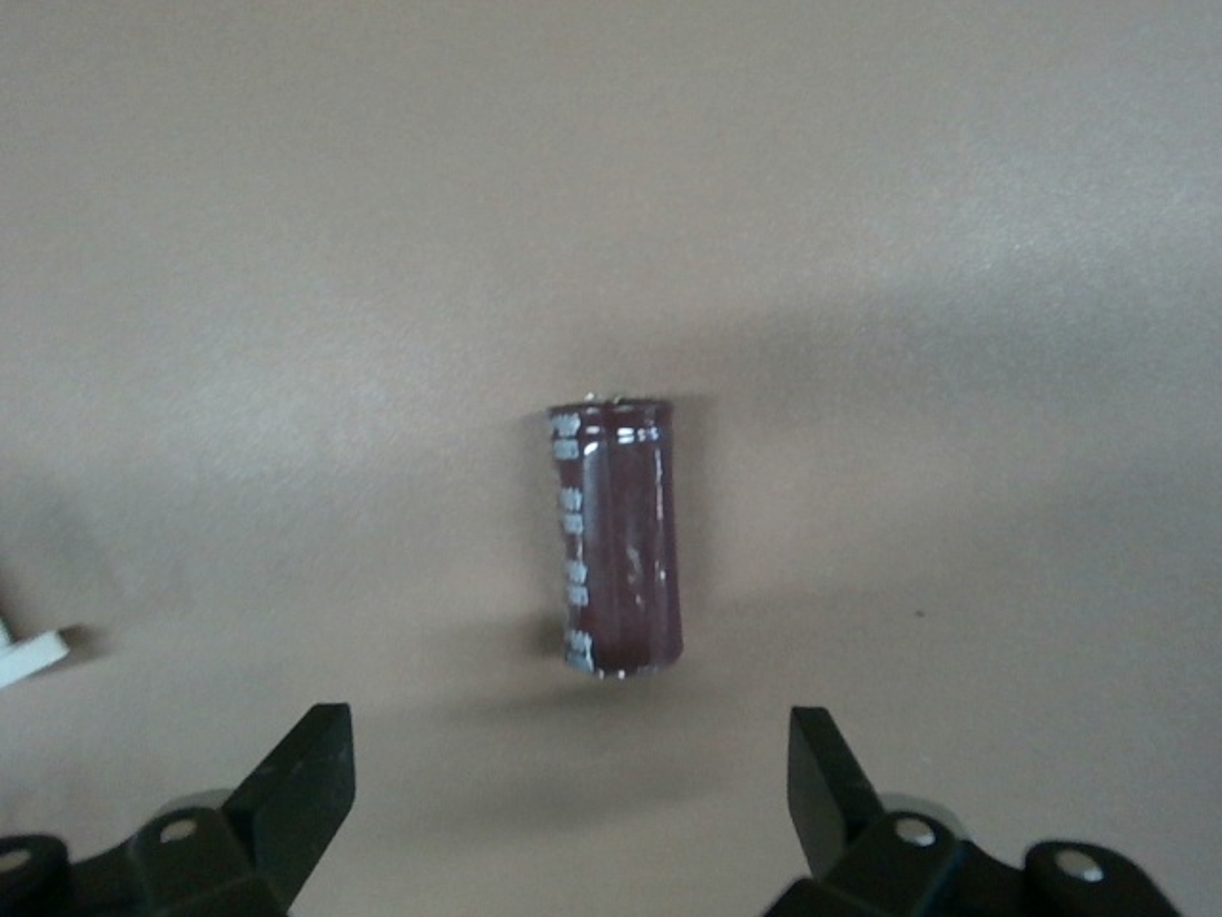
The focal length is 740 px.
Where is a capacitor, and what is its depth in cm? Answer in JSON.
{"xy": [615, 539], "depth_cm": 16.2}
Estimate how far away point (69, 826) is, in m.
0.205
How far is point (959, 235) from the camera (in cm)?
17.9
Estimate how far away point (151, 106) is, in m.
0.183
